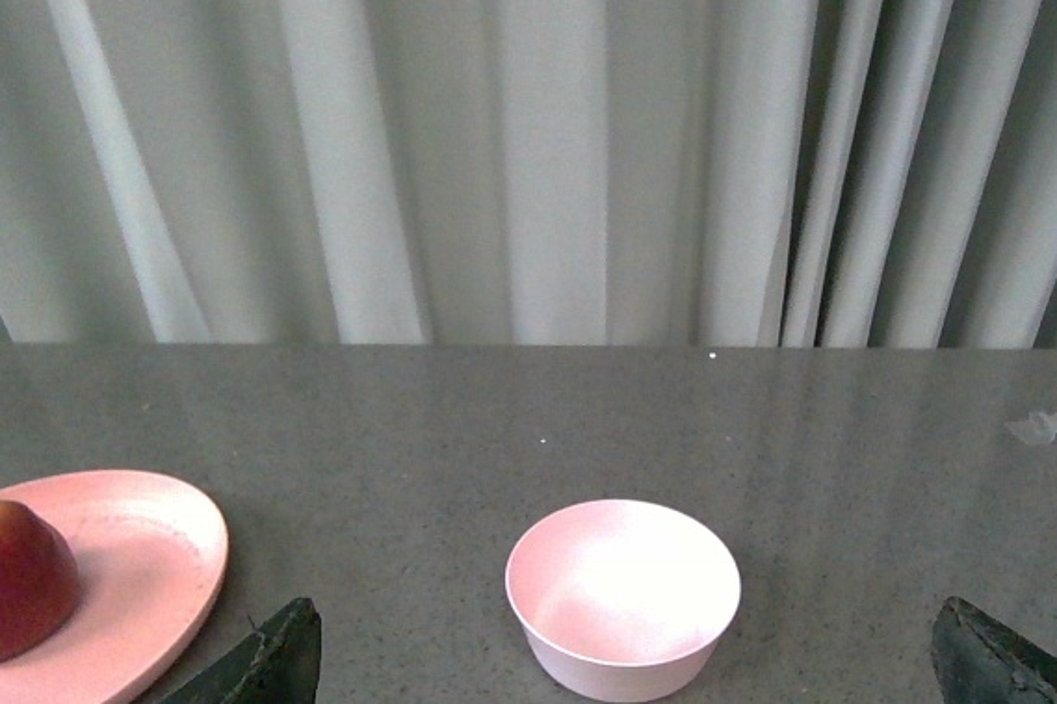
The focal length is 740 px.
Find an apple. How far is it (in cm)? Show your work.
Pixel: (26, 587)
Edge pixels: (26, 506), (26, 651)
Size in the image = 651 - 506 = 145 px
Physical size ~ 7.7 cm
Depth = focal length * physical size / size in the image = 740 * 7.7 / 145 = 39.3 cm
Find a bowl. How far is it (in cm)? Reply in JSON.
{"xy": [625, 591], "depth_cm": 43.8}
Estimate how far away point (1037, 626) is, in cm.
41.5
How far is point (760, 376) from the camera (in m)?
0.689
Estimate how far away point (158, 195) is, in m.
0.645
